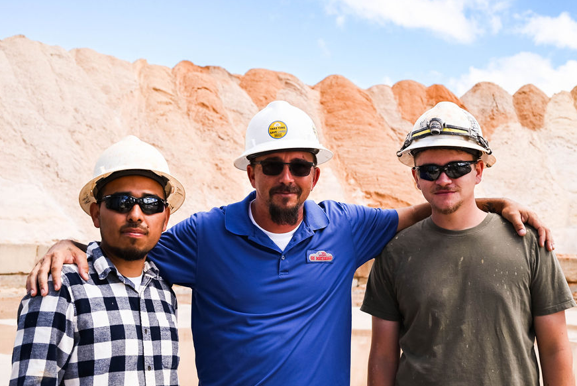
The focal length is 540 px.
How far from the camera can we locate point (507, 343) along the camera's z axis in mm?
2286

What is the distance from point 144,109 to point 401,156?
23.3 m

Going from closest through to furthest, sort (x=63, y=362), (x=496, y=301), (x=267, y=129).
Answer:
(x=63, y=362)
(x=496, y=301)
(x=267, y=129)

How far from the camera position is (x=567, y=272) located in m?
14.3

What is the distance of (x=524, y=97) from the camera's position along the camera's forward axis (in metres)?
33.3

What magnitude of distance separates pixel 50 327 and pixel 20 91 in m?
22.4

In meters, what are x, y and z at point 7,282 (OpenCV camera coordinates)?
(-6.42, 2.04, 12.22)

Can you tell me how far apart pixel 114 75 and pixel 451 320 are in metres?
25.3

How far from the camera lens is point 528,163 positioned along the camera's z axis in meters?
30.0

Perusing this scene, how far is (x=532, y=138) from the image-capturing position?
103 ft

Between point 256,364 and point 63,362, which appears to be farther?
point 256,364

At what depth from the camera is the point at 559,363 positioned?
92.5 inches

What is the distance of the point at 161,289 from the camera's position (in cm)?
234

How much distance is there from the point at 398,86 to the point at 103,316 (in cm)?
3378

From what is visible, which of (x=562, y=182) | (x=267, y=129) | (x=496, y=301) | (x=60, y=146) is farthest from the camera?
(x=562, y=182)

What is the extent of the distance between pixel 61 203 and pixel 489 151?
60.3 feet

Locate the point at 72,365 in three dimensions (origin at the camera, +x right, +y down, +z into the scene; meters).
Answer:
(-0.79, 0.63, 1.96)

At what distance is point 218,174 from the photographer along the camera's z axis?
23.3 metres

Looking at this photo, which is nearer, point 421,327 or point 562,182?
point 421,327

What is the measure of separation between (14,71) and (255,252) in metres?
23.1

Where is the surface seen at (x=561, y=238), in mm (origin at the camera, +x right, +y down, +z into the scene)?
(12416, 2066, 24365)

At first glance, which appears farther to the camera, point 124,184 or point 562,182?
point 562,182

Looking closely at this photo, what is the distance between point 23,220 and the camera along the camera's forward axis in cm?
1651
